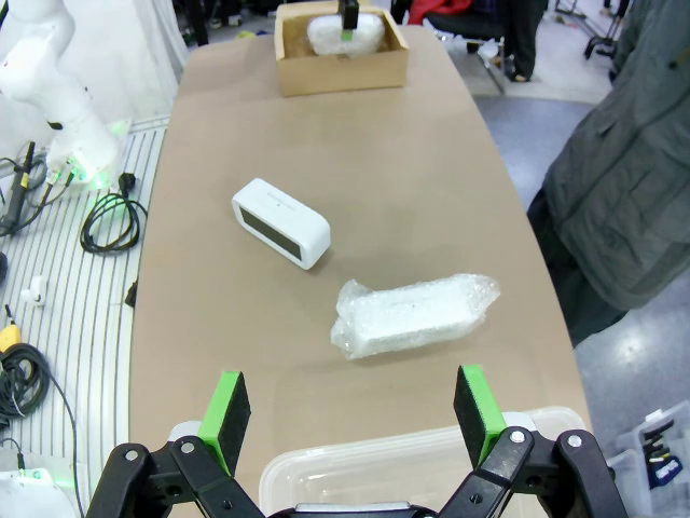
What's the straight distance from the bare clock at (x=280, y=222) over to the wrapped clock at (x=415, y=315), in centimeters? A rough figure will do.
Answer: Somewhere around 20 cm.
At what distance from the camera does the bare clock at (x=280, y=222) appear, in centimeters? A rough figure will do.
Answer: Roughly 48 cm from the viewpoint.
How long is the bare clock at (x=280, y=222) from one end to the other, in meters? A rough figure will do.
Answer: 0.14 m or so.
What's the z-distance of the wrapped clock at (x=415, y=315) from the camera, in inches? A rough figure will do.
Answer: Maybe 16 in.
